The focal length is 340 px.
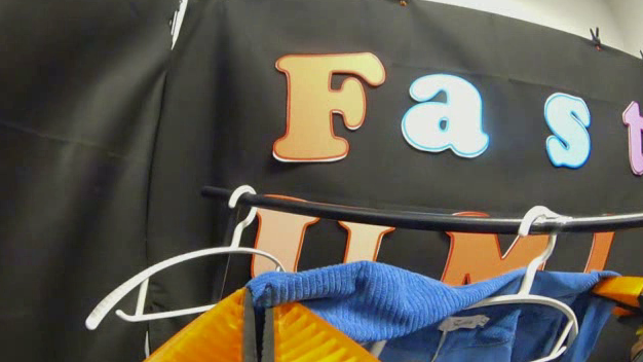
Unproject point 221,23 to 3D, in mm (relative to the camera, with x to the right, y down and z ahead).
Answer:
(-290, -536, 844)

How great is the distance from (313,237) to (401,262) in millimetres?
216

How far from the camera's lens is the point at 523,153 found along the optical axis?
0.72 metres

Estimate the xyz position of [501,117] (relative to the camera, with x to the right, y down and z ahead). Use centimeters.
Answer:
(47.4, -15.9, 74.4)

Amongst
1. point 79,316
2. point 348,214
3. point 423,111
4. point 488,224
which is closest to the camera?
point 488,224

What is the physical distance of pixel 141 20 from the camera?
68.9 centimetres

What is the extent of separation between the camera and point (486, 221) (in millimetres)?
278

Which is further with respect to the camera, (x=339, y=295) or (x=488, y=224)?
(x=488, y=224)

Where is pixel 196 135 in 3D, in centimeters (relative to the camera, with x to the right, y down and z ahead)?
(-32.1, -13.0, 79.4)

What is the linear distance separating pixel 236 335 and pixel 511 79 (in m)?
0.93

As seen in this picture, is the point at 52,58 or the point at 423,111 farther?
the point at 423,111

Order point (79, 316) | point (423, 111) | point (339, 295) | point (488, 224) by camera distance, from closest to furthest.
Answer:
1. point (339, 295)
2. point (488, 224)
3. point (79, 316)
4. point (423, 111)

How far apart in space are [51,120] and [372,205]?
2.276 ft

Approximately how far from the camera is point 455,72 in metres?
0.77

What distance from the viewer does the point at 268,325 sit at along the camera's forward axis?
111 mm

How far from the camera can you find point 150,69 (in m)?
0.74

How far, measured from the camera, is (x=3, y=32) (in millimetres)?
271

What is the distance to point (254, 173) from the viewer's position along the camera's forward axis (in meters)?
0.77

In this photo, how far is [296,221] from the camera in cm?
74.7

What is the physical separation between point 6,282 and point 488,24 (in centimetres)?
134.3

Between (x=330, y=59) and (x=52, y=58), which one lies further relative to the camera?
(x=330, y=59)

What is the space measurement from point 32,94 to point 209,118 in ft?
1.55

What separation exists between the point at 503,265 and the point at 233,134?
777mm
